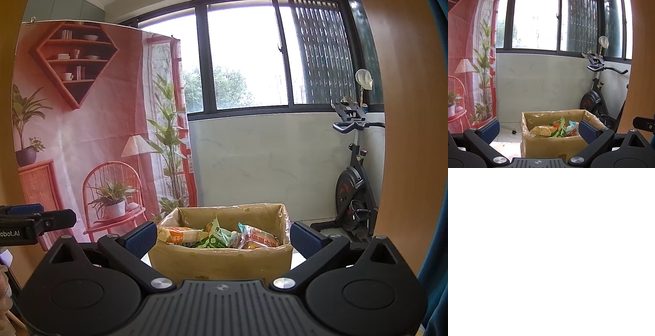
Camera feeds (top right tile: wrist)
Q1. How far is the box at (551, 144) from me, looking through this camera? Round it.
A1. 0.35 meters

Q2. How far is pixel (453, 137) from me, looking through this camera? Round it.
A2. 0.07 meters

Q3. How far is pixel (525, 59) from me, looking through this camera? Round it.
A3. 1.68 meters

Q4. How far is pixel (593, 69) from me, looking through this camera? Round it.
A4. 1.31 meters

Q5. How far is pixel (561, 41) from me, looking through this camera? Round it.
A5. 1.93 meters

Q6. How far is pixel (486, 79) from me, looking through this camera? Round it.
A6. 1.27 meters

